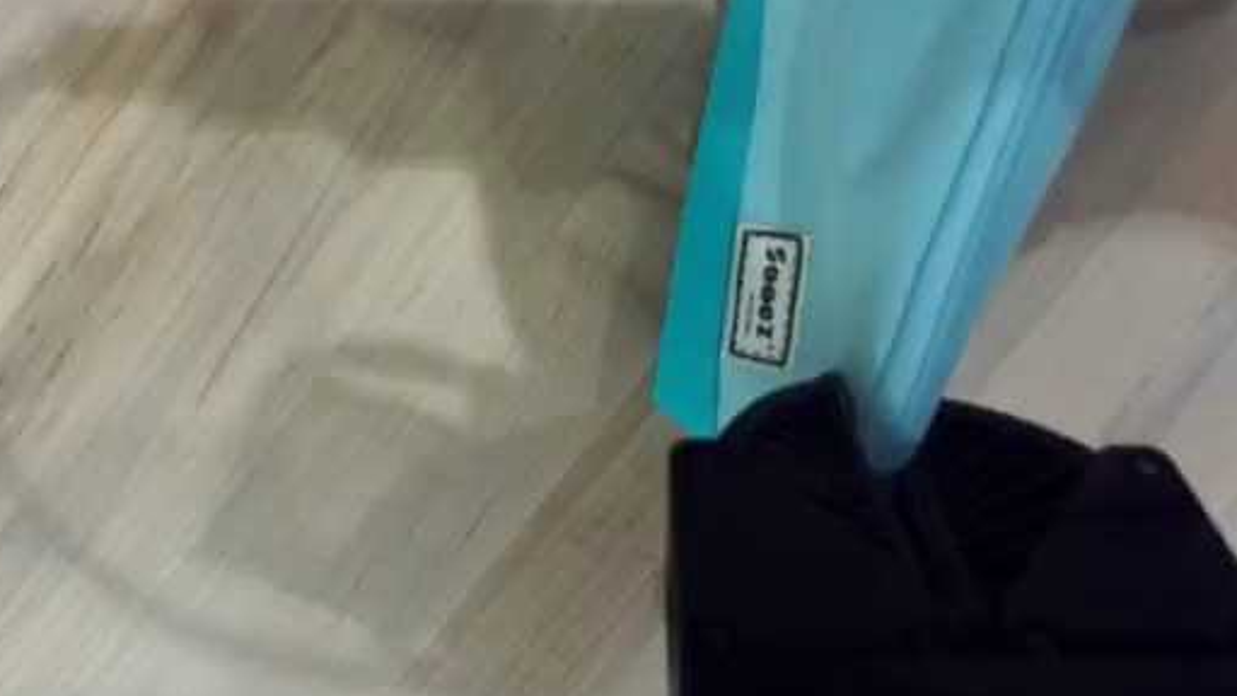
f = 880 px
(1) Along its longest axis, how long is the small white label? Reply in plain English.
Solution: close to 3 cm
